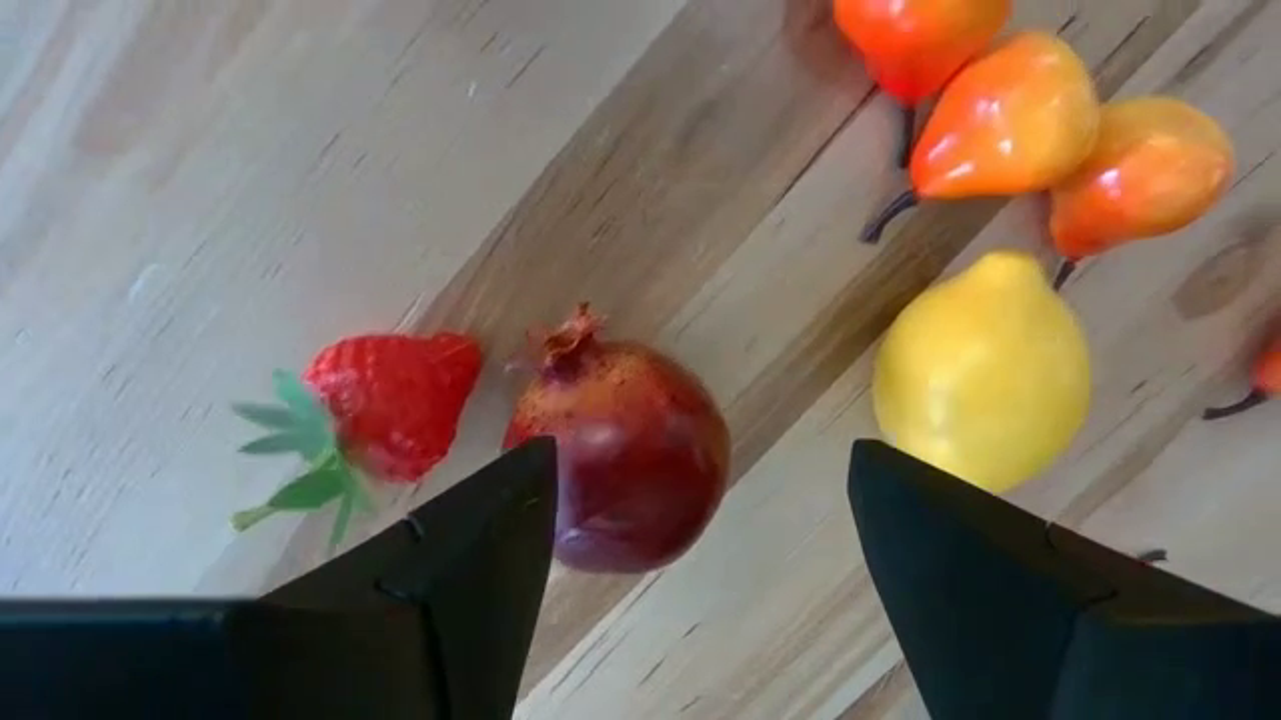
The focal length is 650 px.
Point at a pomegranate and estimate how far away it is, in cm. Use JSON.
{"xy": [615, 455], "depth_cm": 11.7}
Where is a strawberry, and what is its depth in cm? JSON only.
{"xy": [381, 401], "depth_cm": 12.2}
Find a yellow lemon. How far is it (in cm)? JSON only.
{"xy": [983, 371], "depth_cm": 13.2}
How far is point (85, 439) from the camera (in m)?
0.138
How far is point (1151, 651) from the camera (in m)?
0.050
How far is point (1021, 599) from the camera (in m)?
0.064
